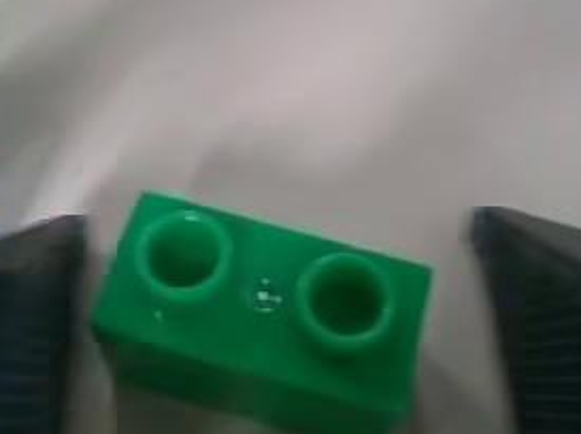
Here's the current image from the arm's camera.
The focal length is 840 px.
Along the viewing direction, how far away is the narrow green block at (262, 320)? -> 0.086 meters
